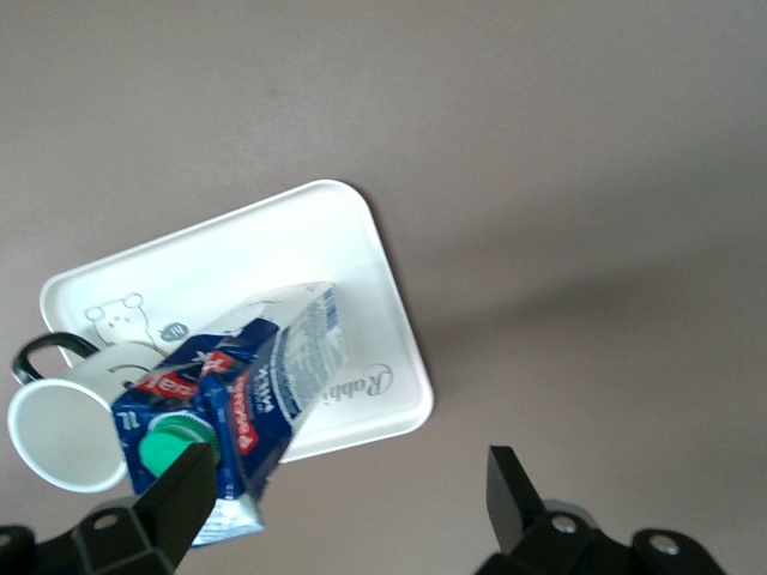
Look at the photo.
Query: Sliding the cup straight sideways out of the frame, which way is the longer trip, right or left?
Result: right
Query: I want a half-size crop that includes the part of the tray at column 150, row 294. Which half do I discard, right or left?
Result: right
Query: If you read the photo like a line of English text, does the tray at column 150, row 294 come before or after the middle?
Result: before
